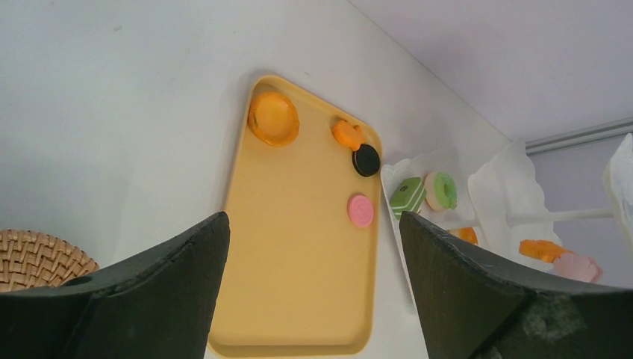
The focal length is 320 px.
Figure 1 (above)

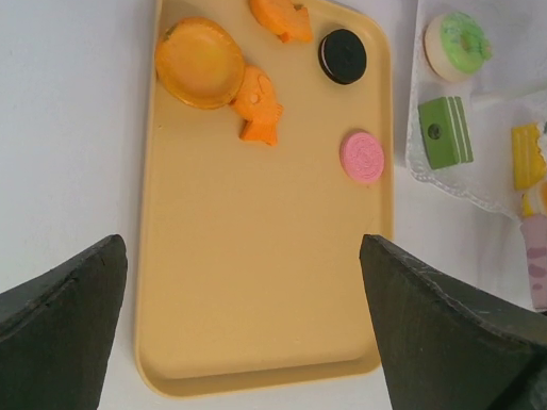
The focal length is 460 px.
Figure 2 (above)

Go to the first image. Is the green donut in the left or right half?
right

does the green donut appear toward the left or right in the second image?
right

